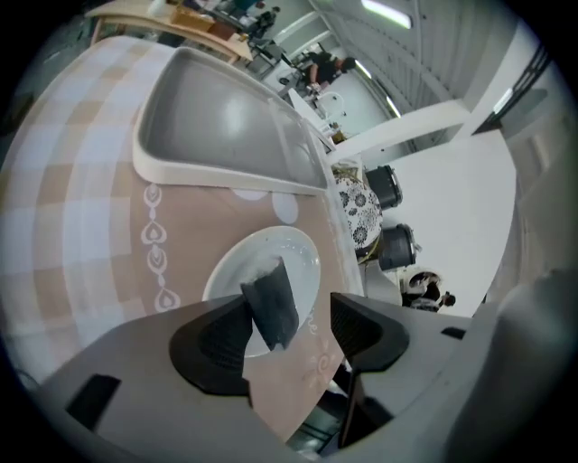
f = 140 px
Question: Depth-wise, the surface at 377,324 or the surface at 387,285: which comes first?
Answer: surface at 377,324

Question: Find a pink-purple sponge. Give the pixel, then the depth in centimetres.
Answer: Not found.

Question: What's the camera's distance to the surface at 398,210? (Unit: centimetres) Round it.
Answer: 183

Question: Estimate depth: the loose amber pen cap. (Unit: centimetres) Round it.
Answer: No loose amber pen cap in this image.

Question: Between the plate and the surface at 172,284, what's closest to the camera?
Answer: surface at 172,284

